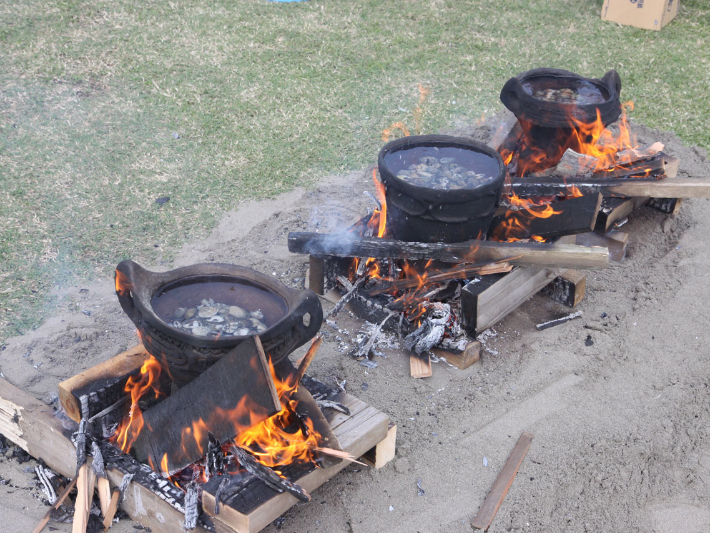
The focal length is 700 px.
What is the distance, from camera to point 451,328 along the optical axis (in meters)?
4.16

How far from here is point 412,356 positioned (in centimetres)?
410

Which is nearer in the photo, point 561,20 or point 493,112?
point 493,112

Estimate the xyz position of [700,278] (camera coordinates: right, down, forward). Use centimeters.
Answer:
(243, 8, 489)

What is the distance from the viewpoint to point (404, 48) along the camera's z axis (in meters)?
8.32

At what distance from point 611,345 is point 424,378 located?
1.23 m

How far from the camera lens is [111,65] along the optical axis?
7353 millimetres

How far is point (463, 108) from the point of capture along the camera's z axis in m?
7.07

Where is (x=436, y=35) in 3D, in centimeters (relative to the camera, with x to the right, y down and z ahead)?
(101, -288, 870)

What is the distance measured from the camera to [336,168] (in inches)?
239

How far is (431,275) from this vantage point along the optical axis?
4.28 meters

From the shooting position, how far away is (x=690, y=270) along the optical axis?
497cm

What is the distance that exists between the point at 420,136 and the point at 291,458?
7.95 ft

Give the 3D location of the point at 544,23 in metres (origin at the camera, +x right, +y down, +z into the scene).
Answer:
(2.49, -3.20, 9.17)

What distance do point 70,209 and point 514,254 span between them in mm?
3311

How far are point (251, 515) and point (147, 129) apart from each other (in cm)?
451

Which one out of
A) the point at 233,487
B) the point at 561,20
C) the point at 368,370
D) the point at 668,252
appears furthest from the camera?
the point at 561,20

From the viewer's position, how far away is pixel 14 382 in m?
3.77

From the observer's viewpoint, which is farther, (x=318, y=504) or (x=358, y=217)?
(x=358, y=217)

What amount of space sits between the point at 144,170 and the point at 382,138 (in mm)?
2153

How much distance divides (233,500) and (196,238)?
2.65m

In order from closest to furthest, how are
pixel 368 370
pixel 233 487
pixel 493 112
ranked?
1. pixel 233 487
2. pixel 368 370
3. pixel 493 112

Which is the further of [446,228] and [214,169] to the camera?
[214,169]
